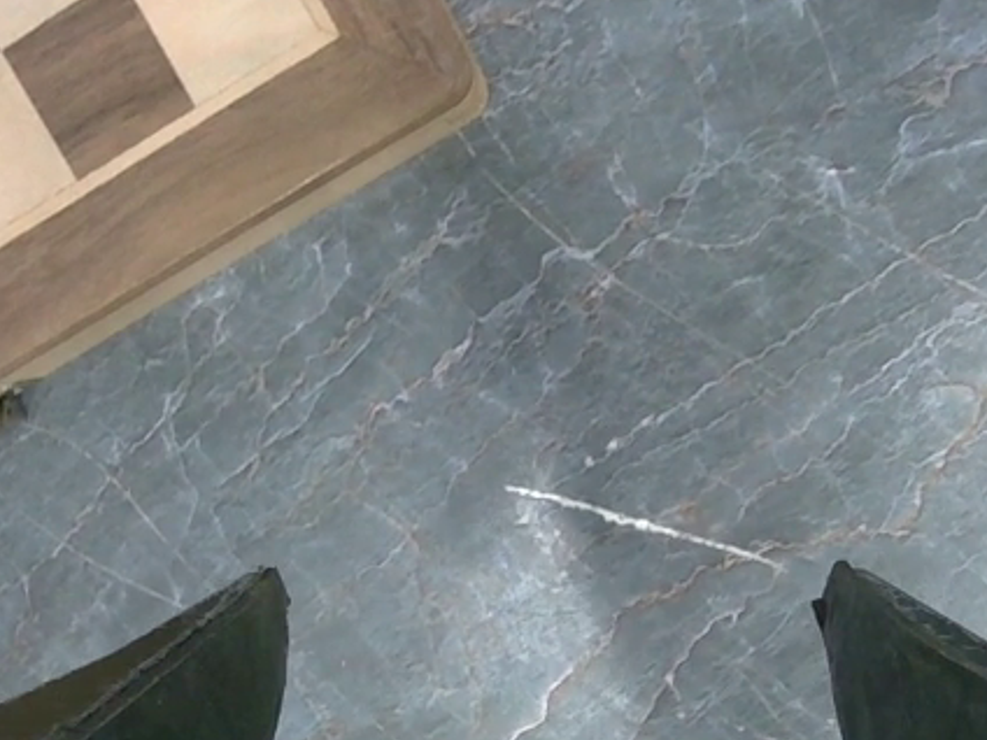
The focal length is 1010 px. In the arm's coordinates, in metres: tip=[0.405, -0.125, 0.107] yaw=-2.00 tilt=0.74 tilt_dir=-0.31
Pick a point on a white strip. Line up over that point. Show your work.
White strip: pixel (618, 520)
Spot straight below the gripper: (602, 491)
Error right in the picture ~ 0.004 m
Error up in the picture ~ -0.007 m
Picture right, in the arm's axes = (cos(yaw), sin(yaw)) = (cos(-2.00), sin(-2.00)) = (-0.416, -0.909)
Picture up, in the arm's axes = (-sin(yaw), cos(yaw)) = (0.909, -0.416)
Move = error right * picture right + error up * picture up = 0.004 * (-0.416, -0.909) + (-0.007) * (0.909, -0.416) = (-0.008, -0.001) m
Target = tip + move = (0.405, -0.125) + (-0.008, -0.001) = (0.397, -0.126) m
Distance to move = sqrt((-0.008)**2 + (-0.001)**2) = 0.008 m
Lined up to begin with (within 0.02 m)? 0.008 < 0.02, so yes
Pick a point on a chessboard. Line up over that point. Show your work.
Chessboard: pixel (29, 105)
Spot straight below the gripper: (602, 491)
Error right in the picture ~ -0.118 m
Error up in the picture ~ 0.086 m
Picture right, in the arm's axes = (cos(yaw), sin(yaw)) = (cos(-2.00), sin(-2.00)) = (-0.416, -0.909)
Picture up, in the arm's axes = (-sin(yaw), cos(yaw)) = (0.909, -0.416)
Move = error right * picture right + error up * picture up = -0.118 * (-0.416, -0.909) + 0.086 * (0.909, -0.416) = (0.127, 0.071) m
Target = tip + move = (0.405, -0.125) + (0.127, 0.071) = (0.532, -0.054) m
Distance to move = sqrt(0.127**2 + 0.071**2) = 0.145 m
Lined up to begin with (within 0.02 m)? 0.145 >= 0.02, so no
